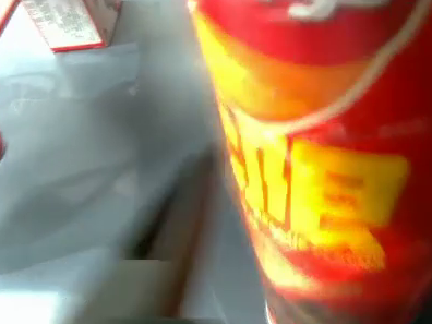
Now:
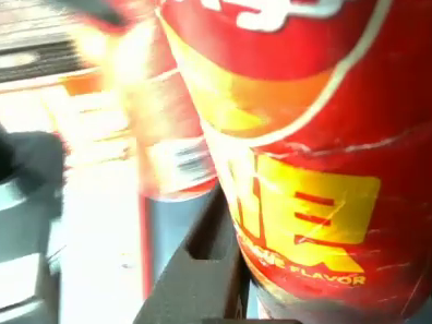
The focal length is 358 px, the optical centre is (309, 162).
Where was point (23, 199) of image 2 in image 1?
out of view
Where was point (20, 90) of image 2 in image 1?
out of view
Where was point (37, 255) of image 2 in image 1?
out of view
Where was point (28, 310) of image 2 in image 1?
out of view
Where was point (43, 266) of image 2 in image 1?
out of view
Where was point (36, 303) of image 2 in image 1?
out of view
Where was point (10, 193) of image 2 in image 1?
out of view
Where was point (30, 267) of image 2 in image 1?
out of view
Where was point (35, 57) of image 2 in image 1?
out of view
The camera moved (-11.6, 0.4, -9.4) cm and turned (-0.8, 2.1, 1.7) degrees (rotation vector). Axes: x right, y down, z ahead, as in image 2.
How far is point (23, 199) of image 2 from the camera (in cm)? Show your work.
In image 1: out of view, so can't triangulate
Depth by eye ≈ 42.7 cm
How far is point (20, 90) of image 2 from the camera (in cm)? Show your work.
In image 1: out of view, so can't triangulate
Depth by eye ≈ 60.8 cm
